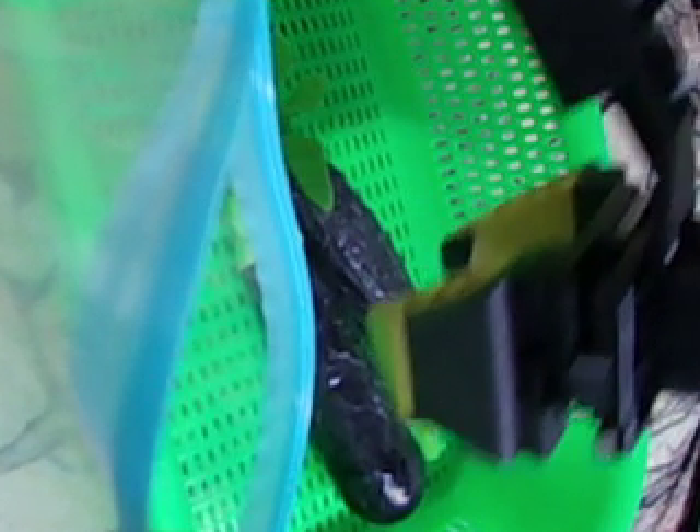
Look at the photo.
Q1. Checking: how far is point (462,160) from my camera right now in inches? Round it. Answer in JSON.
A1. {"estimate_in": 18}

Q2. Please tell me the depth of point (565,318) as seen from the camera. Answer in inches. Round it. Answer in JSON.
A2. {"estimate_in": 10}

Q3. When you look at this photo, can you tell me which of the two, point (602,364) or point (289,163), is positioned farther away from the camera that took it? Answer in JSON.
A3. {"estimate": "point (289,163)"}

